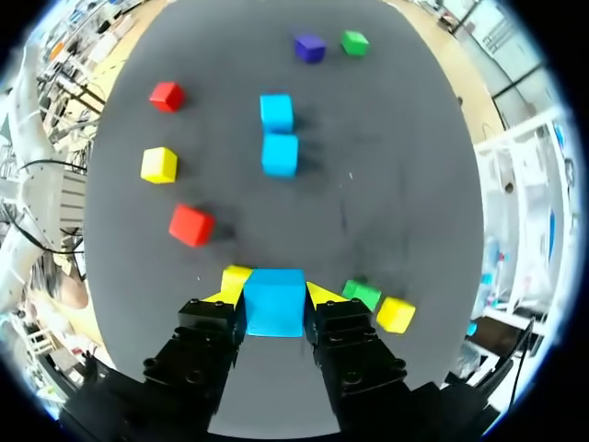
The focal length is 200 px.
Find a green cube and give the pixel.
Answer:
(361, 295)

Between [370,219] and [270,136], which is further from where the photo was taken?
[370,219]

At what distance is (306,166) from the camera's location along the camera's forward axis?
0.198 metres

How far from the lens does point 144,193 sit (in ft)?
0.630

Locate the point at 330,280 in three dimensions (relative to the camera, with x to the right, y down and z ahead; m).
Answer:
(0.052, 0.070, 0.192)

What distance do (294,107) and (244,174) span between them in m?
0.098

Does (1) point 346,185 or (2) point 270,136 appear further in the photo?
(1) point 346,185

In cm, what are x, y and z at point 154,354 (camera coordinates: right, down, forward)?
(-18.6, 20.6, 18.0)

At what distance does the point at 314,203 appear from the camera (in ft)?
0.643

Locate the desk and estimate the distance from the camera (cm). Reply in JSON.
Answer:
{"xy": [386, 138], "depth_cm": 20.2}

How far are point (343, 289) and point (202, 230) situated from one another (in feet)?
0.514

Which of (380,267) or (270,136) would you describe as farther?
(380,267)

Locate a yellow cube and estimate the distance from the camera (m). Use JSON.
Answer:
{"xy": [396, 314], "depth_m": 0.164}

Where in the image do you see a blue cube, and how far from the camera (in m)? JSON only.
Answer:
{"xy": [273, 312], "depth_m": 0.085}

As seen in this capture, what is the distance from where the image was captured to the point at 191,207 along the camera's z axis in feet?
0.632

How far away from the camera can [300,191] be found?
0.644 ft

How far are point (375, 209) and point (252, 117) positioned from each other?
0.172 metres

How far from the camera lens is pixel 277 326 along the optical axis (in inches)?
3.35

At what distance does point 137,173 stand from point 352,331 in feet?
0.870

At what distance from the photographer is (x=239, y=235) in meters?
0.192

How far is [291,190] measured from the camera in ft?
0.643
